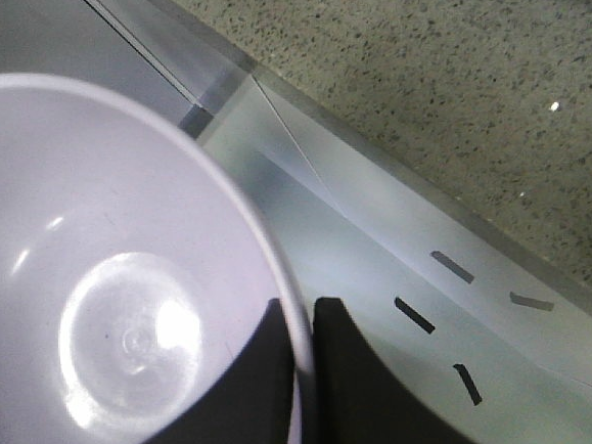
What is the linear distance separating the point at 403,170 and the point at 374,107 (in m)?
0.033

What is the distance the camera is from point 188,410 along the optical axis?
0.073 m

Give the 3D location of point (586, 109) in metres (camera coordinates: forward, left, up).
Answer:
(0.214, -0.125, 0.048)

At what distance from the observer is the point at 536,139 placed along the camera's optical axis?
217 millimetres

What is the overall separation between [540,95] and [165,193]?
0.172m

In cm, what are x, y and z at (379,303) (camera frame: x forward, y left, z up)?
(100.6, -16.7, -16.2)

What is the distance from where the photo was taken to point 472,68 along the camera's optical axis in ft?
0.753

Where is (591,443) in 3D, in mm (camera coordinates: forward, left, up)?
(933, -545, -409)

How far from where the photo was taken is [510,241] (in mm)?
218

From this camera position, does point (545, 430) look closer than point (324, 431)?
No

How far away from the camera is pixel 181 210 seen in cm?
13.9

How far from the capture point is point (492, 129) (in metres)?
0.223

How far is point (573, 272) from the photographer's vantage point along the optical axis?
0.206 metres

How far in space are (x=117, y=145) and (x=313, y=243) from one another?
0.925 metres

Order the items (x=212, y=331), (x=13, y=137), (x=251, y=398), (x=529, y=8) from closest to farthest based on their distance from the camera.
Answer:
(x=251, y=398) → (x=13, y=137) → (x=212, y=331) → (x=529, y=8)

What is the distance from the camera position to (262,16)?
0.262 metres

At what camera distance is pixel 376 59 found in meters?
0.242

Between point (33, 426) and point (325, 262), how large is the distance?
89.8 cm

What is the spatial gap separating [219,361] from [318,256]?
35.43 inches

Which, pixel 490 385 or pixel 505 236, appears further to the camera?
pixel 490 385

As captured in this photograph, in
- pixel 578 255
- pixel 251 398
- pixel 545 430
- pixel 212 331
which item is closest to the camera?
pixel 251 398

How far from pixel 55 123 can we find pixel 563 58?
0.207 m

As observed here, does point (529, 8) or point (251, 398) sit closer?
point (251, 398)
